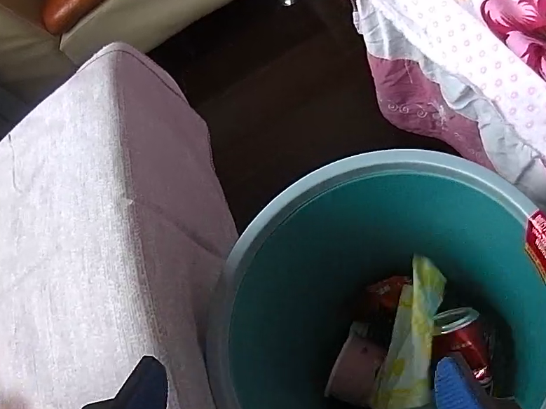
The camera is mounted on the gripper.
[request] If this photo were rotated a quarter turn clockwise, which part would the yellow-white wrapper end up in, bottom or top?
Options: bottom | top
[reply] bottom
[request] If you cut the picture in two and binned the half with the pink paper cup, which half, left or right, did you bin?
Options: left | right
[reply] right
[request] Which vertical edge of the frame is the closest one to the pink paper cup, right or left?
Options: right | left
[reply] right
